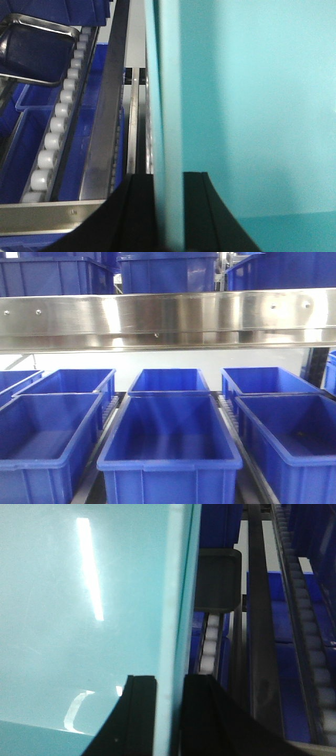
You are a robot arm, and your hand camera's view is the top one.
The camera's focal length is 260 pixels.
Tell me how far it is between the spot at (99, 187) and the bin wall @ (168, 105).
29cm

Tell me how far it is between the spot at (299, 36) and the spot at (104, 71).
36cm

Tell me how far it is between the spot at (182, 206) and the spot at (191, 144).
14cm

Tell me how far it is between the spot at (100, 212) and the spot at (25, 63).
57cm

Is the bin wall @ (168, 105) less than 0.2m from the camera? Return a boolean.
True

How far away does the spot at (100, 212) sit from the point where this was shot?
8cm

